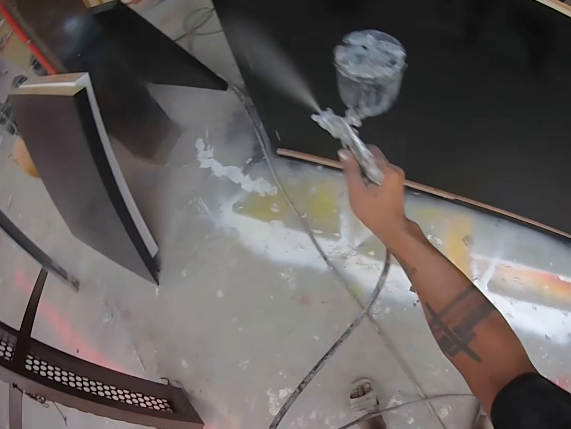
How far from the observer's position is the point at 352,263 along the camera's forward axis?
45.98 inches

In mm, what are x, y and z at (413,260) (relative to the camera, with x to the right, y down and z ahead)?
(164, 59, 383)

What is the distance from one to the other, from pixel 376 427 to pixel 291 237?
788 mm

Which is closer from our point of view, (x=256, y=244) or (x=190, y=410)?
(x=190, y=410)

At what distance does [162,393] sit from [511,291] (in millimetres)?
1472

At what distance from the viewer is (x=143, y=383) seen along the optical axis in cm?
109.6

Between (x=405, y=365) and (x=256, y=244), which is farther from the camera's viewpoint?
(x=256, y=244)

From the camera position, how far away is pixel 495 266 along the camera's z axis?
40.68 inches

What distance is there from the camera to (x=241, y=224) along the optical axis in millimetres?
1329

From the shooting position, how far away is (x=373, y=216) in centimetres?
41.2

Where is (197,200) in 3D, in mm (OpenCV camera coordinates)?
(-409, -68, 1430)

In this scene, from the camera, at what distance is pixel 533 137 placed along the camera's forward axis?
161.9 cm

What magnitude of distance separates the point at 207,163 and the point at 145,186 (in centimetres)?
34.0

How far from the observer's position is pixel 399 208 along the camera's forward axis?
1.317ft

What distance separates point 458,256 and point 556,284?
481 millimetres

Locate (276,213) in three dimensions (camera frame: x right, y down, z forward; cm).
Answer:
(-3.6, -0.5, 130.7)

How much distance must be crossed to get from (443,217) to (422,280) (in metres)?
0.88

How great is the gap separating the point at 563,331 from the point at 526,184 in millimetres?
1227

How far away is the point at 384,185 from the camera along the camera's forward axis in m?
0.40

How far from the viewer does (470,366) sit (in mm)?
305
